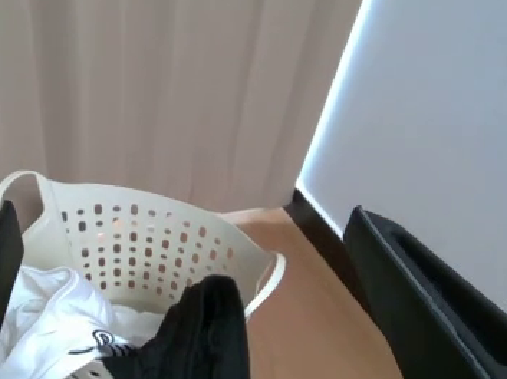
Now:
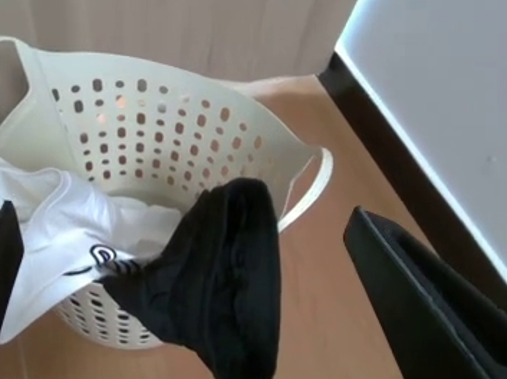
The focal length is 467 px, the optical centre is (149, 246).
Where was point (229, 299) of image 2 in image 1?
[207, 372]
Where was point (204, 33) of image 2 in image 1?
[186, 172]
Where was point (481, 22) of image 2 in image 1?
[402, 164]
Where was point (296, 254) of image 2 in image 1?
[272, 355]
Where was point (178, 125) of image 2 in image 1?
[165, 242]
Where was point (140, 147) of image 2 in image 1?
[132, 261]
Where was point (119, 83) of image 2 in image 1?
[116, 208]
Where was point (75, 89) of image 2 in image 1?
[80, 212]
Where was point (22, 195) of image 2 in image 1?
[36, 291]
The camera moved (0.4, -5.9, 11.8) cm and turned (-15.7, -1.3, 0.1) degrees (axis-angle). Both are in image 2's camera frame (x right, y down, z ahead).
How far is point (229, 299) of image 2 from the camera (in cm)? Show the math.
In image 1: (207, 372)
Lens distortion: small
Corrected for the turn = (207, 372) rotated by (15.7, 1.3, -0.1) degrees = (216, 241)
Parallax in y = 241 - 299 = -58 px
Pixels from centre = 241 - 246 = -5 px
Depth = (focal length * move down - pixels from centre * move ahead) / parallax = (467 * (-5.9) - (-5) * 11.8) / (-58) = (-2755.3 - (-59)) / (-58) = -2696.3 / (-58) = 46.5 cm
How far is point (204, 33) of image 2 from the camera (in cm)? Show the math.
In image 1: (186, 172)
Lens distortion: small
Corrected for the turn = (186, 172) rotated by (15.7, 1.3, -0.1) degrees = (200, 31)
Parallax in x = 200 - 204 = -4 px, too small to triangulate
Depth ≈ 97.5 cm
